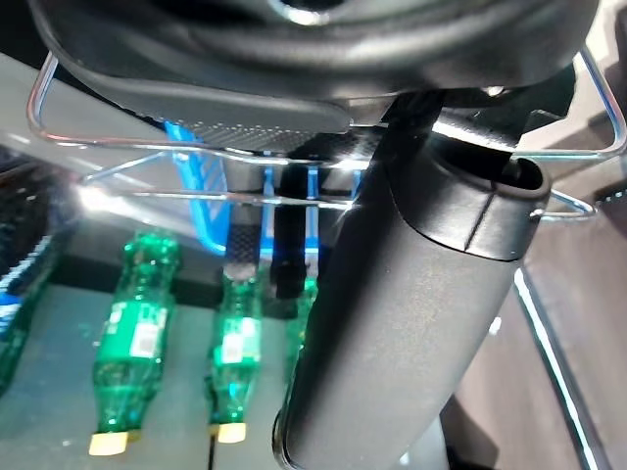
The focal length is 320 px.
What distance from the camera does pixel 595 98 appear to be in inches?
33.15

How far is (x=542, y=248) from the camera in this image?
1.07 m

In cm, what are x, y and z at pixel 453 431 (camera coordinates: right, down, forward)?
(47.2, 72.4, 114.7)

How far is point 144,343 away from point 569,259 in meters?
1.20

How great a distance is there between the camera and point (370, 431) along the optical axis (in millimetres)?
88

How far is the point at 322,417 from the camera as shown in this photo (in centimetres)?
8.7

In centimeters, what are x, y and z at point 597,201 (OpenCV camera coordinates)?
(88.9, -10.3, 101.6)

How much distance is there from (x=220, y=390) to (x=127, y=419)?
10.1cm

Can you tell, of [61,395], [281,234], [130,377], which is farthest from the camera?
[61,395]

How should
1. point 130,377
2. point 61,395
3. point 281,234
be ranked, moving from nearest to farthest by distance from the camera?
point 281,234, point 130,377, point 61,395

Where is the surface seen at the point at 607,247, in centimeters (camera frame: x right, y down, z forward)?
(87.8, 4.4, 96.6)

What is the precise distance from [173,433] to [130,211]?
0.39m

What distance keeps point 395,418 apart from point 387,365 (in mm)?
18

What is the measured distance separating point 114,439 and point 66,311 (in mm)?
289

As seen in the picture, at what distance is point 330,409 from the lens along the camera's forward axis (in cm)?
8.6

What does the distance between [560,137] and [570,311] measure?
1.766 feet

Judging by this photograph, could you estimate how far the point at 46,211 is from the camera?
1.107ft

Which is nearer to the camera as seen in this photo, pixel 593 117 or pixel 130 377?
pixel 130 377

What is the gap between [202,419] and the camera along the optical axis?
557mm

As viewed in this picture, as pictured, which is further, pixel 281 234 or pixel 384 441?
pixel 281 234

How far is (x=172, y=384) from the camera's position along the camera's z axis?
548 mm

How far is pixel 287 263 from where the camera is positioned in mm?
178
